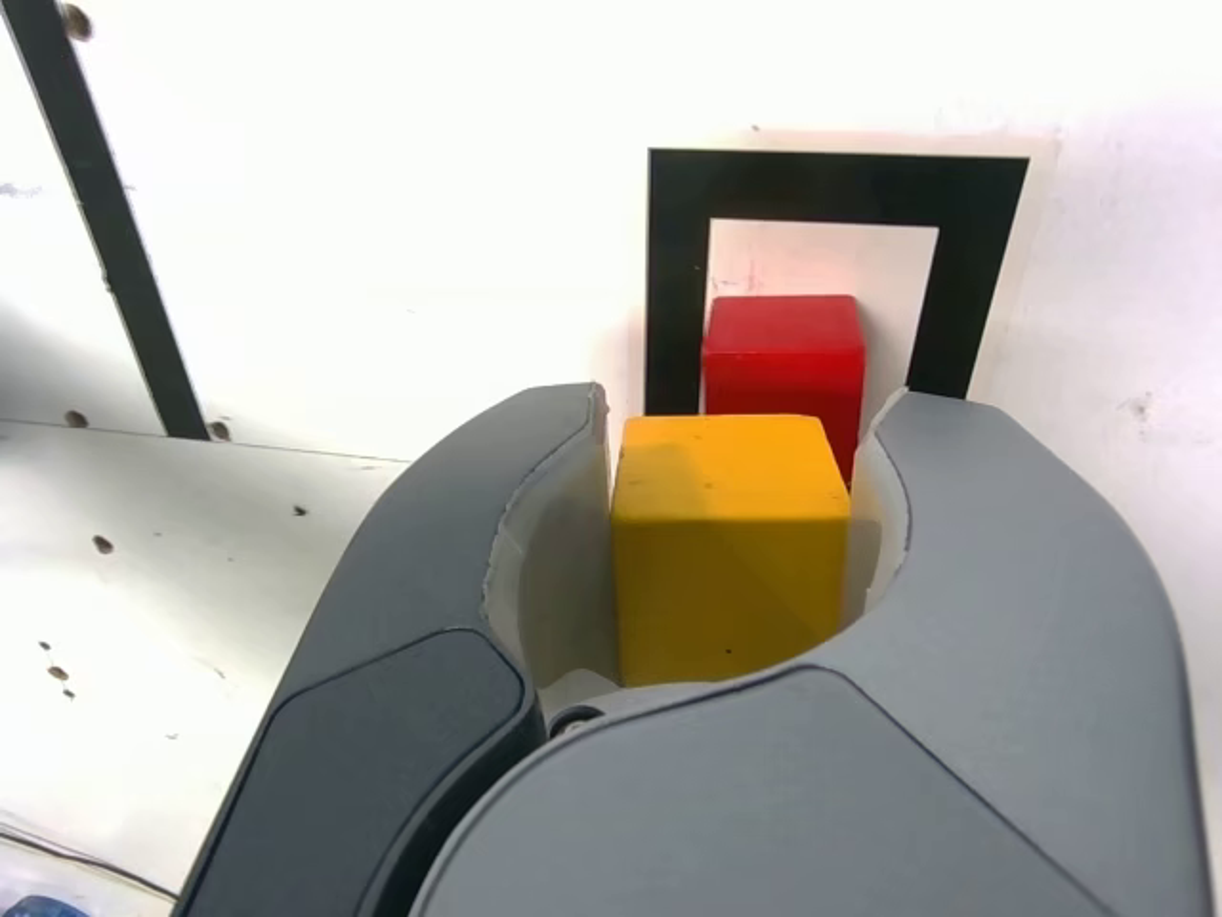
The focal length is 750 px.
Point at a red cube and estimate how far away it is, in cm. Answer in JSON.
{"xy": [783, 354], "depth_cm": 18.5}
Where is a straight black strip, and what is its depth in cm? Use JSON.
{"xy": [41, 33], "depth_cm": 21.8}
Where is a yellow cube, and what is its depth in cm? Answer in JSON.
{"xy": [753, 558], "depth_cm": 12.1}
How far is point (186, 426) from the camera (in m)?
0.29
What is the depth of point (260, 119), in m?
0.22
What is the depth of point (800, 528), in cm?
11.9
